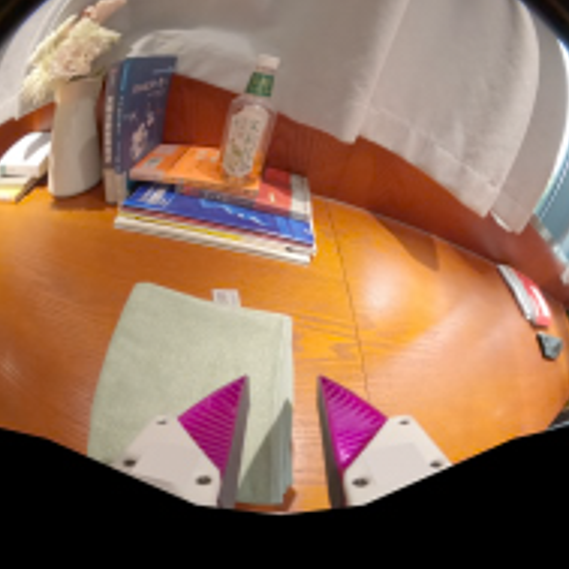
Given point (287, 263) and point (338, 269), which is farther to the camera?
point (338, 269)

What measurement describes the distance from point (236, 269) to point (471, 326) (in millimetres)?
431

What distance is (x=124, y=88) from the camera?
21.5 cm

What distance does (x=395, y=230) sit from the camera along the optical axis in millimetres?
546

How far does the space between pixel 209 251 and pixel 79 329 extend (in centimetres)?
19.6

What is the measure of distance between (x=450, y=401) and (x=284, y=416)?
0.775 ft

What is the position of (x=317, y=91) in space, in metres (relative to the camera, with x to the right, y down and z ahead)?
(0.048, -0.271, 0.297)

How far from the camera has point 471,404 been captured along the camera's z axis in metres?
0.28

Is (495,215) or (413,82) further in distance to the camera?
(495,215)

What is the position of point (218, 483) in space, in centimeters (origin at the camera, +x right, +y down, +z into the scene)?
(-2.0, 6.3, 6.3)

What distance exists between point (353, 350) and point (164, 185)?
1.217 feet

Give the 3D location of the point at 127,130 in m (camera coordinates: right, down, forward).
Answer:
(-0.226, -0.220, 0.279)

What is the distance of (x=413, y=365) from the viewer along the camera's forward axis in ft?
1.00

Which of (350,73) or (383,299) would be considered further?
(383,299)

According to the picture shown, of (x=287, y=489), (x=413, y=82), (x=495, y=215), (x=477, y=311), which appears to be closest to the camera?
(x=287, y=489)

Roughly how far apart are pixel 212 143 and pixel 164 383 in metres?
0.44

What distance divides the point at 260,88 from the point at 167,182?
19.7cm

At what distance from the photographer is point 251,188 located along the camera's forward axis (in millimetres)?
378

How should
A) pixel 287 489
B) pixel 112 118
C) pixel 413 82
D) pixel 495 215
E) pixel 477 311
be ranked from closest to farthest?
pixel 287 489 → pixel 112 118 → pixel 413 82 → pixel 477 311 → pixel 495 215

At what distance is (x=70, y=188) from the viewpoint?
0.32m

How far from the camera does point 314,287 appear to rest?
351mm

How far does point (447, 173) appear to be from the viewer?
0.37 meters

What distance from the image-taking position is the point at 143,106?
0.944ft
